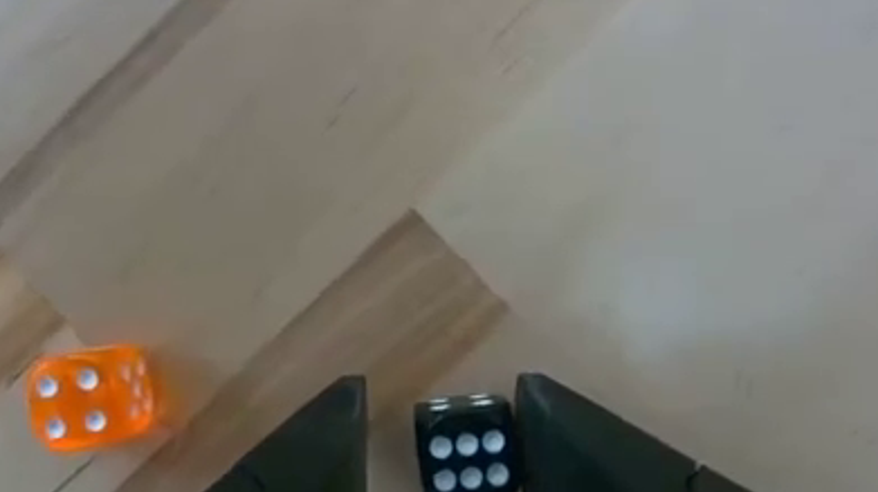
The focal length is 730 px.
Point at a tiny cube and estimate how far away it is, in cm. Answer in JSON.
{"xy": [465, 432], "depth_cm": 10.0}
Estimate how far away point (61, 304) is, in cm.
11.6
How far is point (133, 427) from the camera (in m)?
0.106
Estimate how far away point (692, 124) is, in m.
0.112
